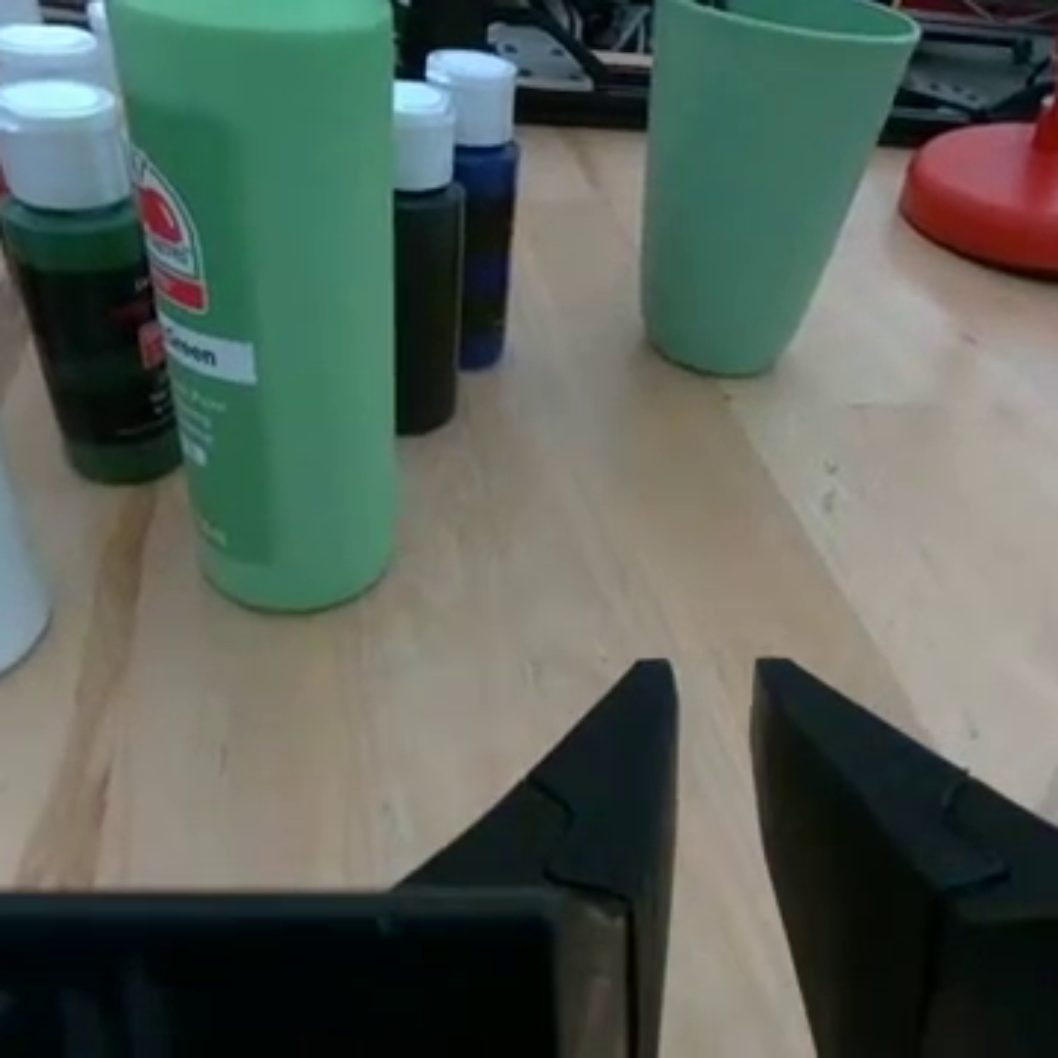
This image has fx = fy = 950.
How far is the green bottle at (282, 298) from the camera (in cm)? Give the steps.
Real size ≈ 4.8 cm
Opposite edges: (160, 312), (399, 285)
Apparent size = √((399 − 160)² + (312 − 285)²) = 241 px
Depth = focal length × real size / apparent size = 950 × 4.8 / 241 = 18.9 cm
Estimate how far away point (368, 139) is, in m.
0.18
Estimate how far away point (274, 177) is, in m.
0.17
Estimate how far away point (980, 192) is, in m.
0.48
